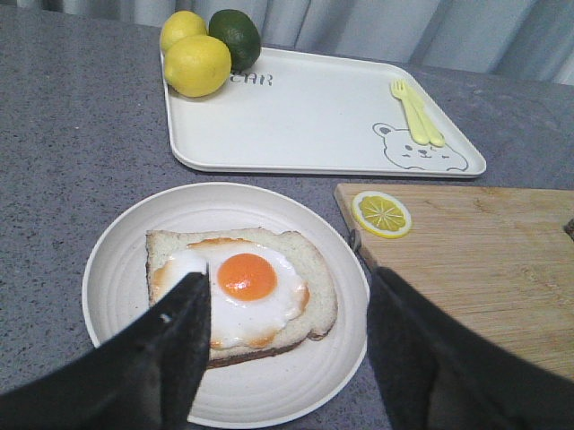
the point at column 226, row 378 or the point at column 360, row 30 nearer to camera Answer: The point at column 226, row 378
If I drew a straight line from the point at column 544, row 78 to the point at column 28, row 399, how long would it be? (Unit: m) Answer: 1.006 metres
For the log: distance between the point at column 29, row 246 and the point at column 333, row 394? (Unit: m) Answer: 0.234 metres
farther from camera: the point at column 544, row 78 or the point at column 29, row 246? Answer: The point at column 544, row 78
